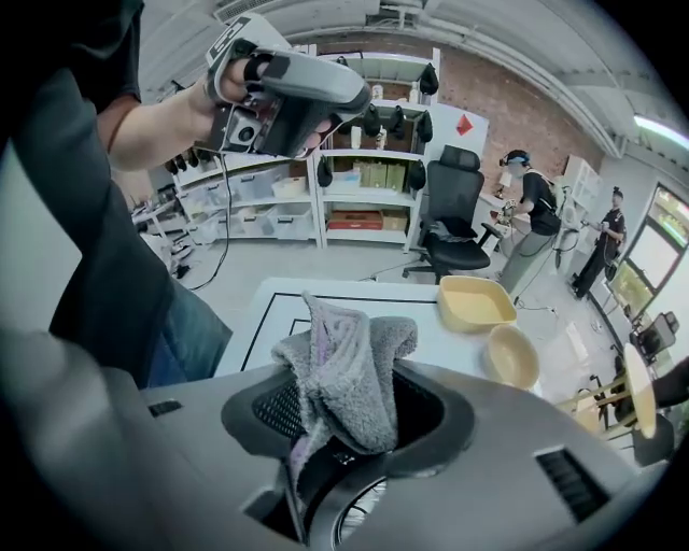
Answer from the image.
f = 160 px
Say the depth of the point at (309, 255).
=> In camera coordinates, the point at (309, 255) has a depth of 6.0 feet.
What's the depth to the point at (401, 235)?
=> The point at (401, 235) is at a depth of 6.0 feet.
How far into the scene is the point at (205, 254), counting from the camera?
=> The z-distance from the camera to the point at (205, 254) is 6.3 feet.
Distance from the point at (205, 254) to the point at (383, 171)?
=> The distance separating the point at (383, 171) and the point at (205, 254) is roughly 8.6 feet.
